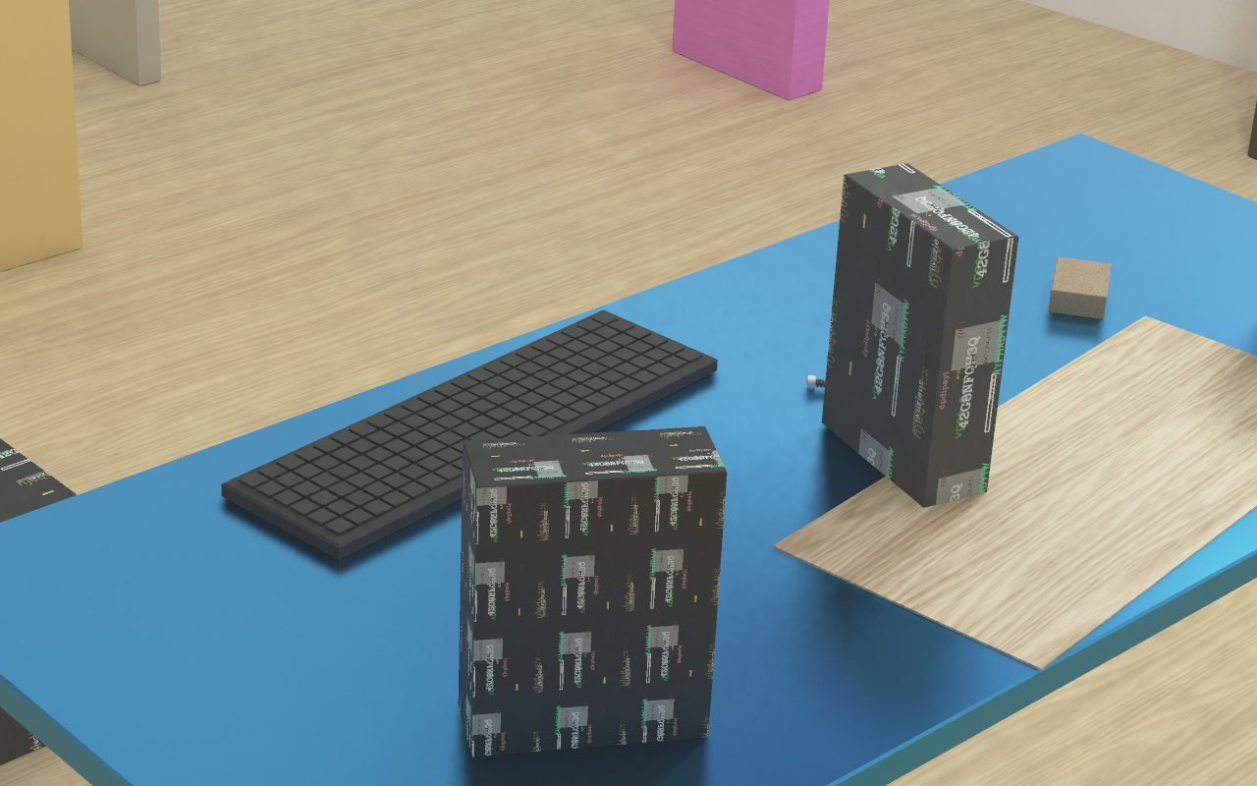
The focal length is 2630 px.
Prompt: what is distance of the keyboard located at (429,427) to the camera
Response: 6.8 feet

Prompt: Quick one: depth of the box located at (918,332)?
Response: 6.5 feet

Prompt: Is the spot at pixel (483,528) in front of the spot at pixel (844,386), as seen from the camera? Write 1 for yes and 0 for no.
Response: 1

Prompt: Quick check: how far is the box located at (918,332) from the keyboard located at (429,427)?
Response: 1.3 feet

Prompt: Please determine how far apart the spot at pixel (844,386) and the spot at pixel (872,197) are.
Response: 0.6 feet

